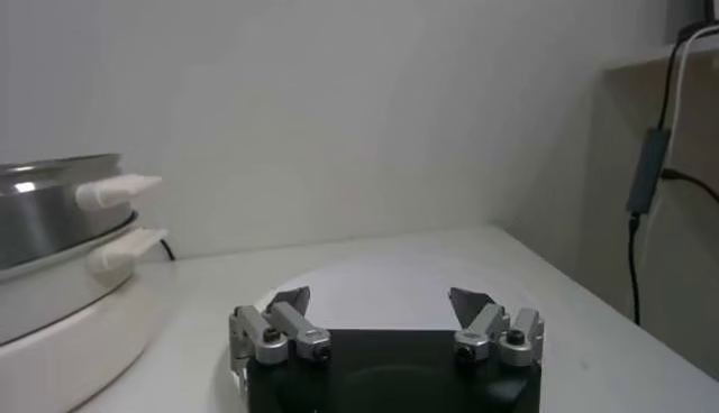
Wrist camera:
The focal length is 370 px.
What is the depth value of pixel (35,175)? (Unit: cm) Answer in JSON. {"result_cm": 29.9}
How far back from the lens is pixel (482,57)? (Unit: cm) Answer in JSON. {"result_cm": 66.0}
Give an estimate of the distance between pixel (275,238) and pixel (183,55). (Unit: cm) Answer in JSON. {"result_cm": 36.2}
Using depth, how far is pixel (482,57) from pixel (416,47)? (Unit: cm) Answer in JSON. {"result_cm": 12.3}
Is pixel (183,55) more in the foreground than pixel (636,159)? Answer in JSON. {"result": true}
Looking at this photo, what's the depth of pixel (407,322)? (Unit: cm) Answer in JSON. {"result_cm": 42.2}
